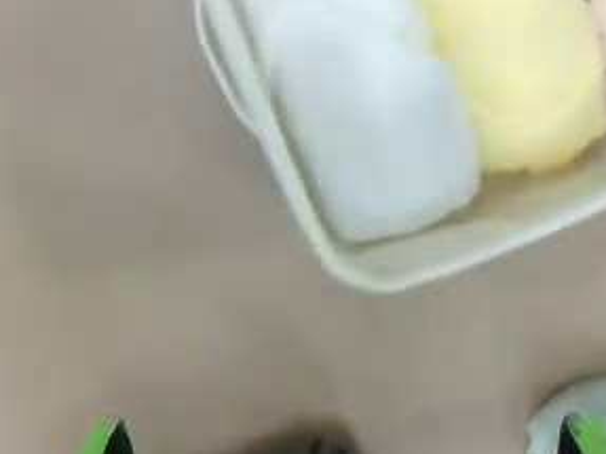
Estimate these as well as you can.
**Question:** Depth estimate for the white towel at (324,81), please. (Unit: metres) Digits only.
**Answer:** 0.312

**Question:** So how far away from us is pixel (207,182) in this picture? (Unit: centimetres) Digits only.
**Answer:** 41.0

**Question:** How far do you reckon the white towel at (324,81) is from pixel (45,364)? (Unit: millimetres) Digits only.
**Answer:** 244

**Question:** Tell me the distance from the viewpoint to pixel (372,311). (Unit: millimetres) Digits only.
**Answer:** 430

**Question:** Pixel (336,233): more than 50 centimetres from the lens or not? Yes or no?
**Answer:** No.

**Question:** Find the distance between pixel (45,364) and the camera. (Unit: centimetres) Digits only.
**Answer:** 43.0

